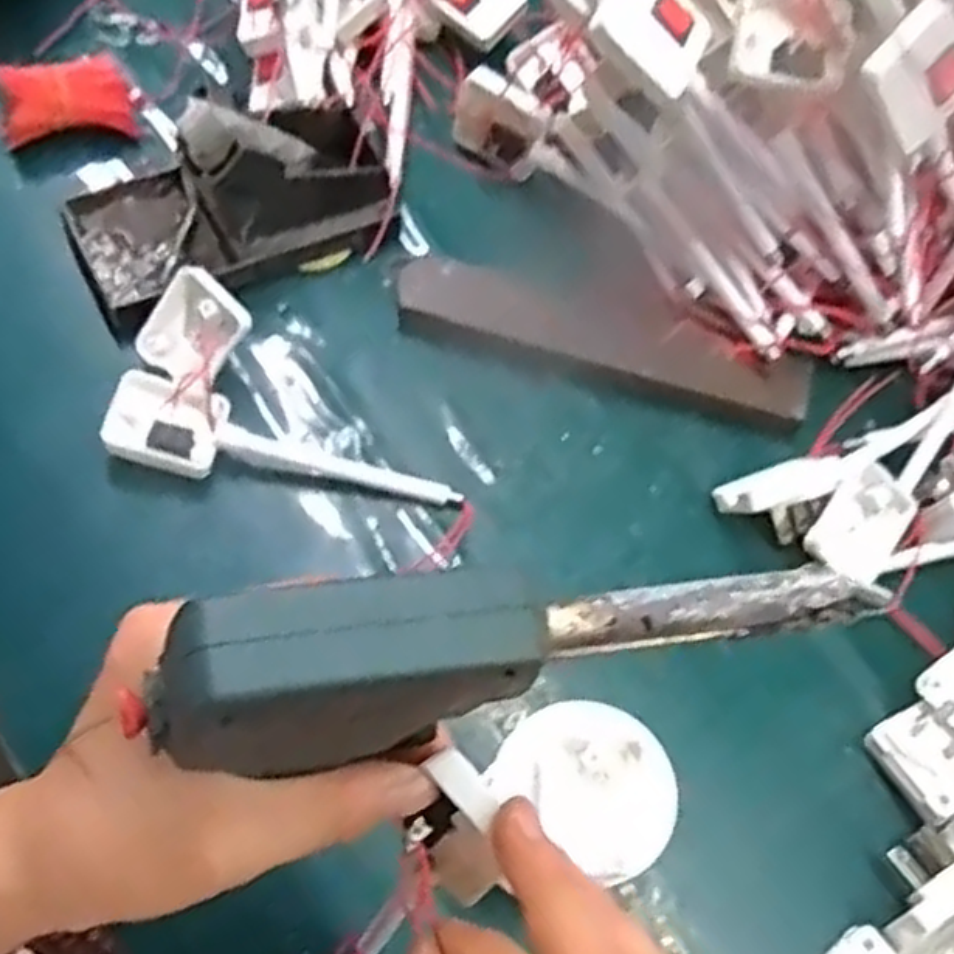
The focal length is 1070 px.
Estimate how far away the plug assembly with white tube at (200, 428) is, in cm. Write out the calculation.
Edge pixels: (183, 265), (459, 508)
True size ≈ 16.4 cm
Apparent size = sqrt((459 - 183)^2 + (508 - 265)^2) = 368 px
Distance = focal length * true size / apparent size = 1070 * 16.4 / 368 = 47.7 cm
